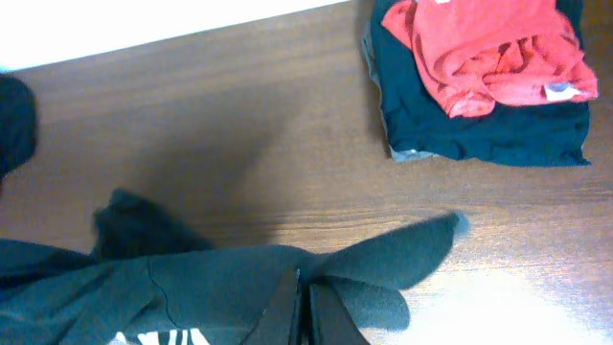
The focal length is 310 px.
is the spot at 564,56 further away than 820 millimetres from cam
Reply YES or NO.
NO
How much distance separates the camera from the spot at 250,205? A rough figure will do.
504 millimetres
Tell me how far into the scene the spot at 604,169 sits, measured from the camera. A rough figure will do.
428 millimetres
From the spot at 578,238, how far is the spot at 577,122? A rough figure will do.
155 millimetres
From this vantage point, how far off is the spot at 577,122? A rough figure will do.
414 millimetres
